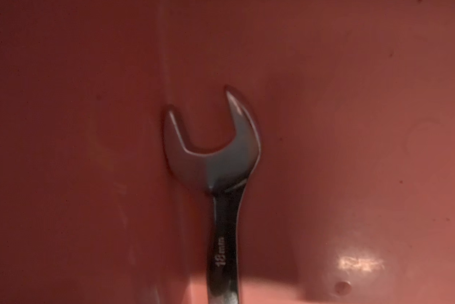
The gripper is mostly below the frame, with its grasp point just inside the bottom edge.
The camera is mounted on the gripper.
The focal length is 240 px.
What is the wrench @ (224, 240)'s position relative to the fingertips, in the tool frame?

Left 1.1 centimeters; up 1.4 centimeters; forward 1.6 centimeters.

